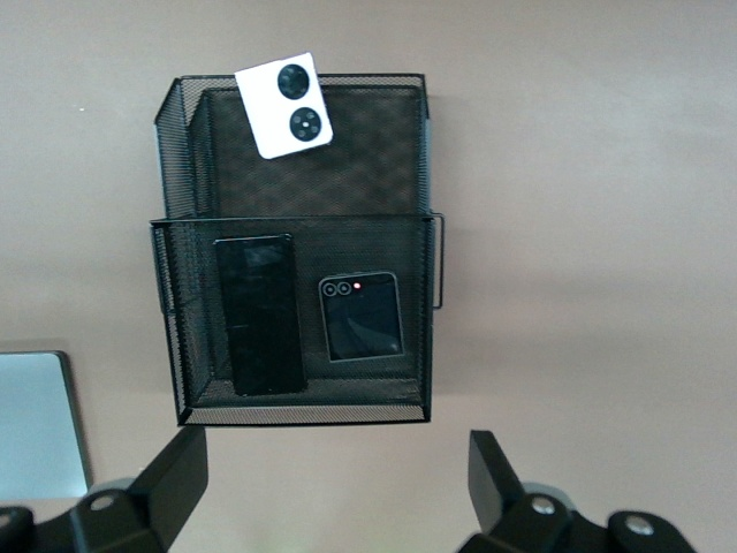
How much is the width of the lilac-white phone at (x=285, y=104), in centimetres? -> 7.3 centimetres
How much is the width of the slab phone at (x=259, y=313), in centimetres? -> 6.7 centimetres
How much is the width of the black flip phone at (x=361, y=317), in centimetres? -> 6.7 centimetres
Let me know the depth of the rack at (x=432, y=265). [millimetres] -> 413 millimetres
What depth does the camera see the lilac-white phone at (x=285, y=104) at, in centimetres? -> 42.2 centimetres
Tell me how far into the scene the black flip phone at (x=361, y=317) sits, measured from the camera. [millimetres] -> 415 millimetres
